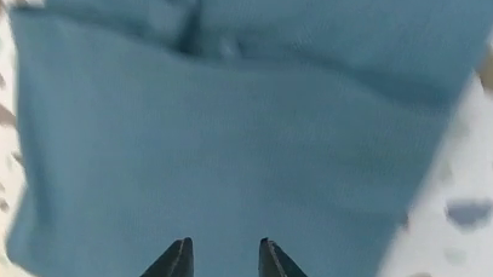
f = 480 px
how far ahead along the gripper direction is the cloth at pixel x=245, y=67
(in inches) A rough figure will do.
4 in
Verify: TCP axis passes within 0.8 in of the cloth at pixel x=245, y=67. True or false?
True
